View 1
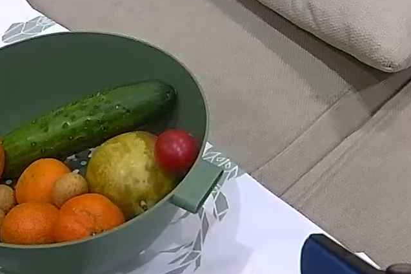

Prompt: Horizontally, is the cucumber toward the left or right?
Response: Left.

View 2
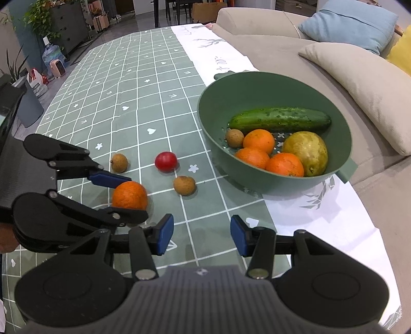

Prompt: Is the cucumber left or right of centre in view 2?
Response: Right.

